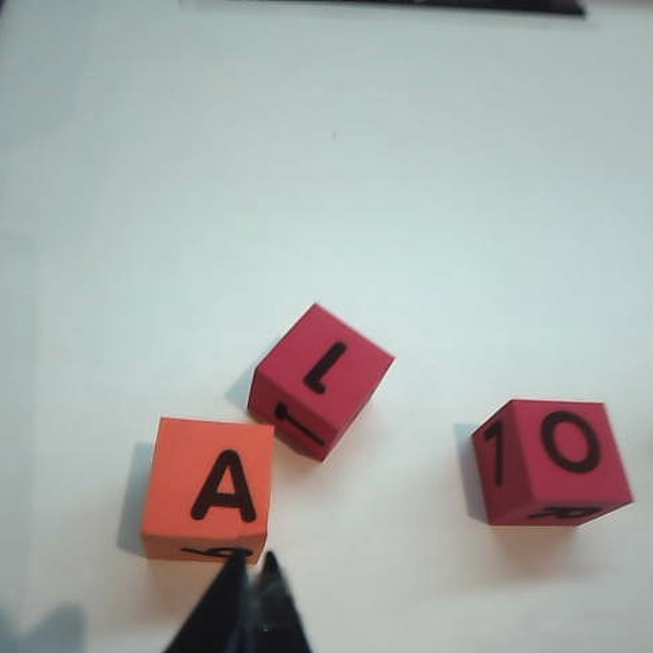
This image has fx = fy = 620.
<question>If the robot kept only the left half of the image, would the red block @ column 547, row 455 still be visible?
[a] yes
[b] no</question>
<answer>[b] no</answer>
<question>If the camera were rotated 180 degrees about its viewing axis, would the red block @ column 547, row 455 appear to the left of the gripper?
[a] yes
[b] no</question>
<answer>[a] yes</answer>
